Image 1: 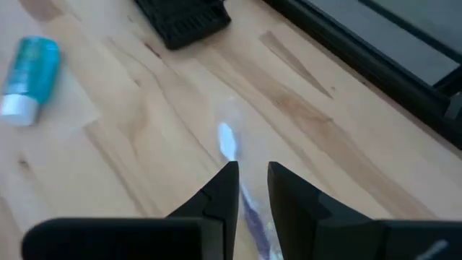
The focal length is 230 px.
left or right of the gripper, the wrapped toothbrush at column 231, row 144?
left
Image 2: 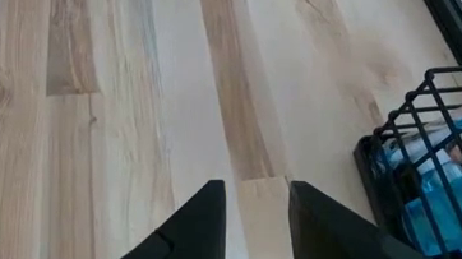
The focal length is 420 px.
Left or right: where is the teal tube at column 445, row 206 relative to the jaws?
right
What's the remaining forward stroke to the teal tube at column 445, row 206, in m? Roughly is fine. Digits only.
0.11
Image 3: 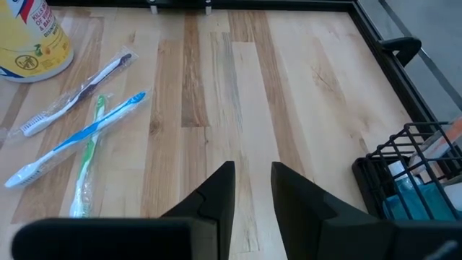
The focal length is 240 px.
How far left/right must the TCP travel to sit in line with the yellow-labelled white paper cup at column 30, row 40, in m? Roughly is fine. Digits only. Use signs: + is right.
-0.27
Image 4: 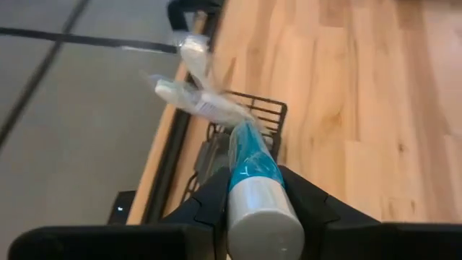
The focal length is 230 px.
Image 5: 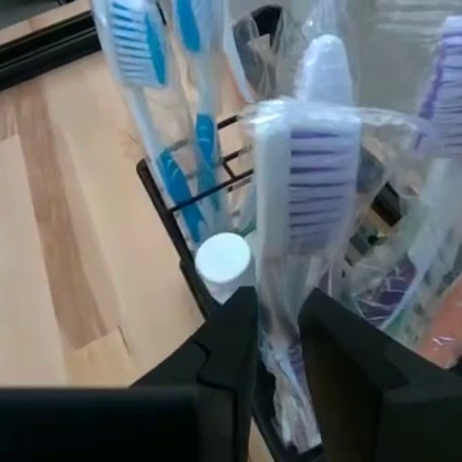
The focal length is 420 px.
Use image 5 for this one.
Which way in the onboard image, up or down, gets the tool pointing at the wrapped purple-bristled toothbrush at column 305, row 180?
up
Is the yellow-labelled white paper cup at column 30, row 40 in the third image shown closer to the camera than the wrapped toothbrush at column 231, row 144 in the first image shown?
no
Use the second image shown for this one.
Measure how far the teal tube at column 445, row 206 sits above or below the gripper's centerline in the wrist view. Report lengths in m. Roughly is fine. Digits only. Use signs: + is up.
-0.07
